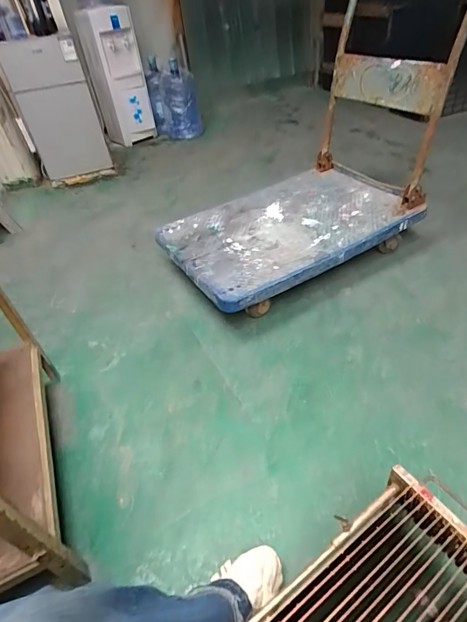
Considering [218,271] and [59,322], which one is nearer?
[218,271]

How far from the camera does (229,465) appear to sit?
923 mm

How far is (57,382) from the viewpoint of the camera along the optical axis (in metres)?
1.199

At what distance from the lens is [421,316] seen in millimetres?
1190

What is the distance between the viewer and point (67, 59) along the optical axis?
194.5cm

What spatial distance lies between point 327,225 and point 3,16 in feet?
5.844

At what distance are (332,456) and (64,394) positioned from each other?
0.769 m

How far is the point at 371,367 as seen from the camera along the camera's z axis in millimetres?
1081

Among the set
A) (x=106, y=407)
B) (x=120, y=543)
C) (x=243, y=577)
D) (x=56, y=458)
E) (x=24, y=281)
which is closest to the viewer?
(x=243, y=577)

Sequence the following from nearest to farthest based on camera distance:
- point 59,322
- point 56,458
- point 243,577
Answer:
point 243,577 → point 56,458 → point 59,322

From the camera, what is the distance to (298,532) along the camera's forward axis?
792 mm

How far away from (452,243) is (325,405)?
0.950 metres

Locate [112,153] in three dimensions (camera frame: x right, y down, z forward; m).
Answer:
(-0.796, -1.042, 2.630)

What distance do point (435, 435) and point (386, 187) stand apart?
1066mm

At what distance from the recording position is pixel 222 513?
2.780ft

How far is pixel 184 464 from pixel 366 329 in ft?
2.208

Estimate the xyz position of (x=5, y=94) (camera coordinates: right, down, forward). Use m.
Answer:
(-1.135, -1.081, 2.016)

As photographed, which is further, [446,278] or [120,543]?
[446,278]

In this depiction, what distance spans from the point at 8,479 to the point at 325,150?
5.248 ft

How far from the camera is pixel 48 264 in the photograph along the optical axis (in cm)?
178.6

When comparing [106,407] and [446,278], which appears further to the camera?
[446,278]

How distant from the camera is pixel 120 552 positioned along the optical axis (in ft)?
2.675

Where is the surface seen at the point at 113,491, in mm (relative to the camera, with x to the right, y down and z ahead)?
(-285, 430, 926)
